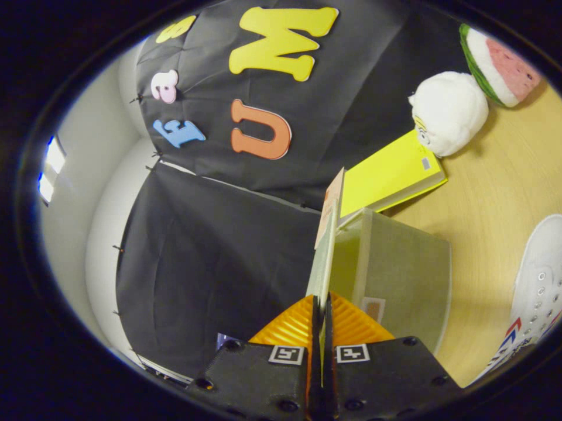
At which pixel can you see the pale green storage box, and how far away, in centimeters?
[404,275], 16.5 centimeters

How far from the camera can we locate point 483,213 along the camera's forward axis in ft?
0.498

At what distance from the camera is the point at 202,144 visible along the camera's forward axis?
32.67 inches

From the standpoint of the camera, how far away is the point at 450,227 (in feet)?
0.726

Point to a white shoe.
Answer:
(545,275)

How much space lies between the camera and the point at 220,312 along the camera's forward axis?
861mm

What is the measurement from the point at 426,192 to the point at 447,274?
23.9 cm

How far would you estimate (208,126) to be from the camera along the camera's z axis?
0.701 m

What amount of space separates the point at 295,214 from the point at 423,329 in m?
0.906

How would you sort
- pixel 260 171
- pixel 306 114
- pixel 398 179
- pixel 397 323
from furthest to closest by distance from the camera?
pixel 260 171
pixel 306 114
pixel 398 179
pixel 397 323

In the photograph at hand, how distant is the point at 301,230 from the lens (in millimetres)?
994

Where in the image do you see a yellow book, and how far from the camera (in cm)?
(393, 175), 36.4 cm

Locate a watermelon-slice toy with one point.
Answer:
(498,64)

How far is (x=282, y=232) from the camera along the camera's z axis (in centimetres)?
99.4

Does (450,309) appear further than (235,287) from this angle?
No

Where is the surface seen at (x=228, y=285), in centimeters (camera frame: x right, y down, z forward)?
(-30.6, 45.4, 92.8)

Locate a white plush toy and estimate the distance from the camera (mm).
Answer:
(450, 111), 161 mm

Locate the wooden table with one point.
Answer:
(498,193)

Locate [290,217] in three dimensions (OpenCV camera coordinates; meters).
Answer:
(0.051, 0.045, 1.014)

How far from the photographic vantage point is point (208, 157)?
0.915 m

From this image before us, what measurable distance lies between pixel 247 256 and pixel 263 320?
42.6 centimetres

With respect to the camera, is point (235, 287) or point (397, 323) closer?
point (397, 323)

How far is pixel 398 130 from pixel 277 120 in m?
0.392
